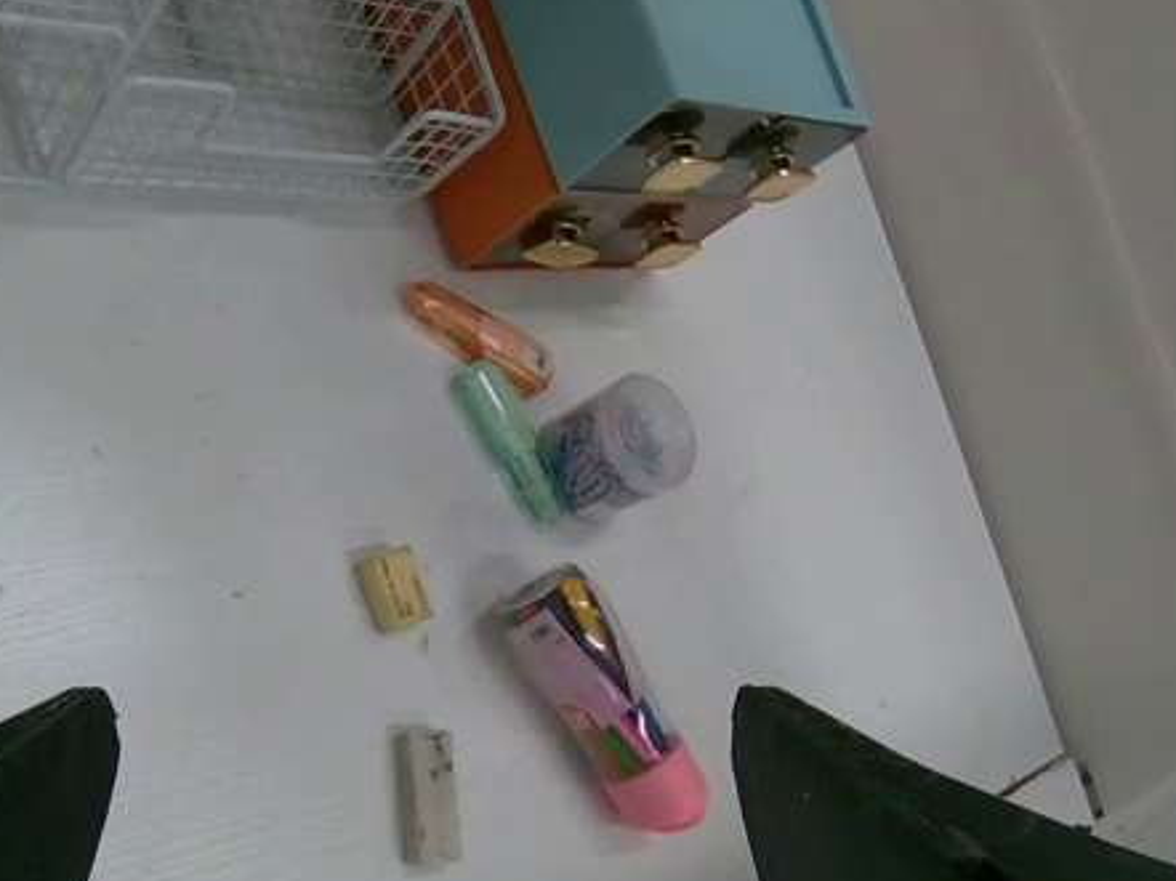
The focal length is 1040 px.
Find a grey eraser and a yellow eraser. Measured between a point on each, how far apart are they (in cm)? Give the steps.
Grey eraser: pixel (424, 751), depth ≈ 42.3 cm
Yellow eraser: pixel (392, 581), depth ≈ 43.5 cm
Offset across the image ≈ 7.1 cm
Depth offset = 43.5 − 42.3 = 1.2 cm
Total distance = √(offset across the image² + depth offset²) = √(7.1² + 1.2²) = 7.2 cm
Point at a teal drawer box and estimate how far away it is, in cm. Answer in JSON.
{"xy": [682, 67], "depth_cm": 41.5}
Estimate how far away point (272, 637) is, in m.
0.41
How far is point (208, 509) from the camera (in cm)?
40.5
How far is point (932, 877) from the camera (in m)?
0.09
